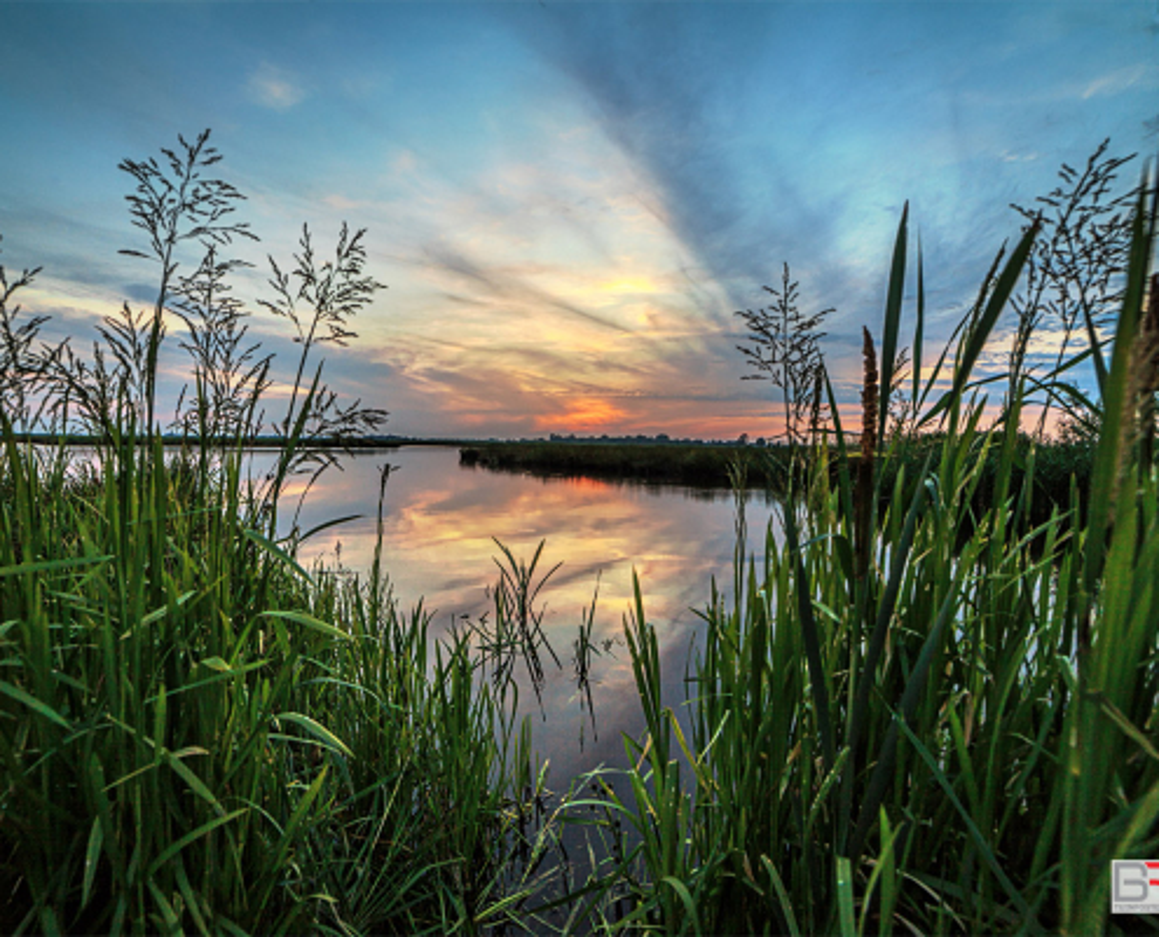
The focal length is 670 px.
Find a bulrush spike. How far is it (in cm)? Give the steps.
Pixel: (867, 455)
Edges: (860, 575), (867, 329)
Span in the image = √((867 - 860)² + (575 - 329)²) = 246 px
Real span ≈ 29.0 cm
Distance = focal length · real span / span in the image = 670 · 29.0 / 246 = 79.0 cm
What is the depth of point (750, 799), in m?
0.928
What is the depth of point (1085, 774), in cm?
73.0
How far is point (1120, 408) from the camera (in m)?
0.706
